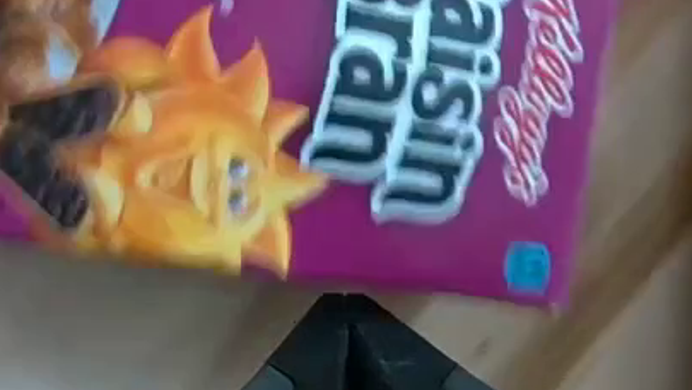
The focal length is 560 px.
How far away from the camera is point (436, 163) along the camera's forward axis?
0.087 m

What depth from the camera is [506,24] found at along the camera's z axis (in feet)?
0.292

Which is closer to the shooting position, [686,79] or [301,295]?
[301,295]

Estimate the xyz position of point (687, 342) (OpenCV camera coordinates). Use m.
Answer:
(0.094, 0.041, 0.157)

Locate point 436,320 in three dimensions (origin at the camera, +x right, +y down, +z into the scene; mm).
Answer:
(22, 31, 136)

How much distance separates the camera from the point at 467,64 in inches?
3.44

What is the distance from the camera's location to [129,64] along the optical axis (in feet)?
0.241

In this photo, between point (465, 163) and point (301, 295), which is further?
point (301, 295)

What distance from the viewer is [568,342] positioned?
0.483 ft

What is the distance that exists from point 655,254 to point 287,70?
0.397 feet

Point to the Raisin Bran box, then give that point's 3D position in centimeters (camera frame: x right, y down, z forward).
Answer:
(212, 84), at (-1.9, -1.5, 7.6)

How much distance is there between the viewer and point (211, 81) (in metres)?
0.076

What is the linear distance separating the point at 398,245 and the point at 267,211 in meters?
0.021

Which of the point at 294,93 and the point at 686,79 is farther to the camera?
the point at 686,79

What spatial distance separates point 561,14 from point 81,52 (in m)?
0.073

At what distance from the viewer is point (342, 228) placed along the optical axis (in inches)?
3.26

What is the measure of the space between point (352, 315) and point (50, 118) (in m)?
0.055

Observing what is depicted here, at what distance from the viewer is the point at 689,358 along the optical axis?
6.20 inches
